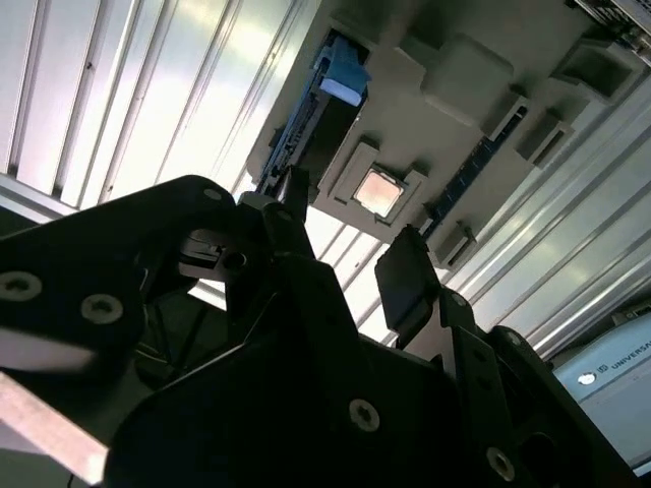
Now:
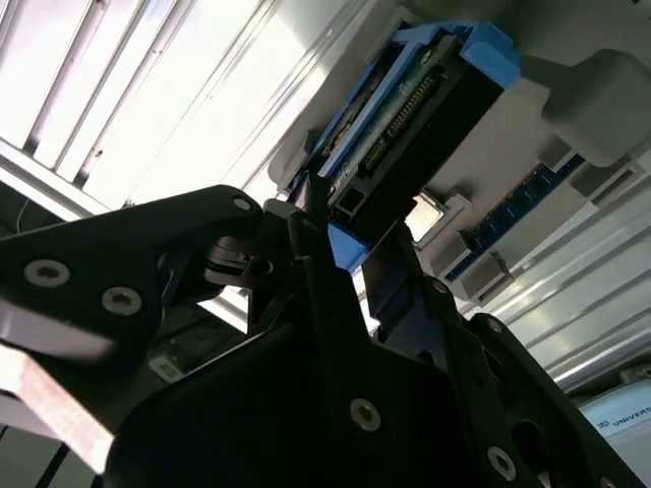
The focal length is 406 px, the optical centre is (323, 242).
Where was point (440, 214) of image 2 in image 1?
[401, 189]
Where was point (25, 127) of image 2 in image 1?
[50, 177]
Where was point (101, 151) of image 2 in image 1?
[111, 187]
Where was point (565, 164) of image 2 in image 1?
[500, 132]
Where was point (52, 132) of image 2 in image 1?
[71, 177]
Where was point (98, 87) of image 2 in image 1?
[99, 135]
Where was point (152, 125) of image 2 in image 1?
[146, 158]
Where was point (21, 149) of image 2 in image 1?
[50, 195]
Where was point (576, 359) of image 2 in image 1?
[567, 310]
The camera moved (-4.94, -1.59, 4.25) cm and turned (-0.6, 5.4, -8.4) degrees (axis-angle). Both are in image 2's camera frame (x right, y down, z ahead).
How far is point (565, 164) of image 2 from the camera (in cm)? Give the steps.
Same point in image 1: (500, 132)
Lens distortion: small
With the camera's turn undone = (500, 132) rotated by (0.6, -5.4, 8.4) degrees = (470, 155)
Parallax in x = 470 - 565 = -95 px
Pixels from centre = 470 - 323 = 147 px
Depth = (focal length * move right - pixels from centre * move ahead) / parallax = (406 * (-4.94) - 147 * 4.25) / (-95) = (-2005.64 - 624.75) / (-95) = -2630.39 / (-95) = 27.7 cm
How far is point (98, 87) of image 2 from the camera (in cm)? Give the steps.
Same point in image 1: (99, 135)
Lens distortion: small
With the camera's turn undone = (99, 135) rotated by (0.6, -5.4, 8.4) degrees = (65, 88)
Parallax in x = 65 - 98 = -33 px
Pixels from centre = 65 - 323 = -258 px
Depth = (focal length * move right - pixels from centre * move ahead) / parallax = (406 * (-4.94) - (-258) * 4.25) / (-33) = (-2005.64 - (-1096.5)) / (-33) = -909.14 / (-33) = 27.5 cm
